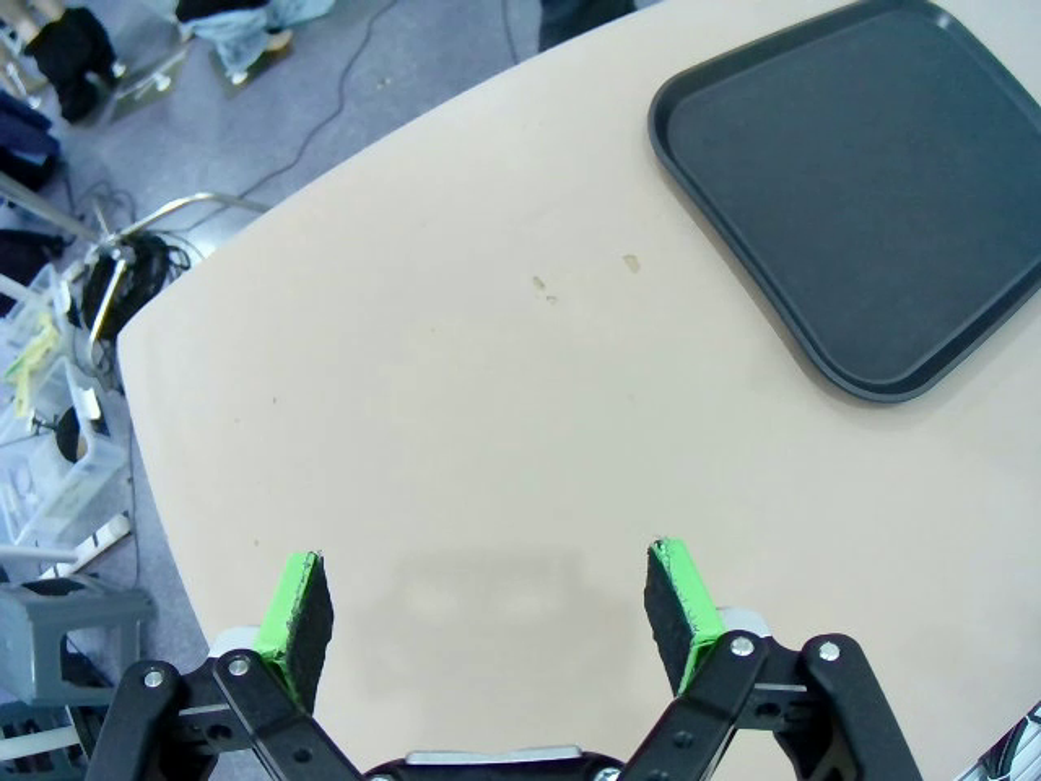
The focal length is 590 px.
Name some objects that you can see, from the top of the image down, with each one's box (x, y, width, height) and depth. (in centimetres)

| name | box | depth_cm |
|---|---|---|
| black cable bundle | [80, 233, 110, 107] | 151.6 |
| clear plastic bin | [0, 265, 75, 139] | 144.4 |
| clear plastic bin | [0, 358, 127, 187] | 133.0 |
| white power strip | [41, 514, 89, 65] | 131.8 |

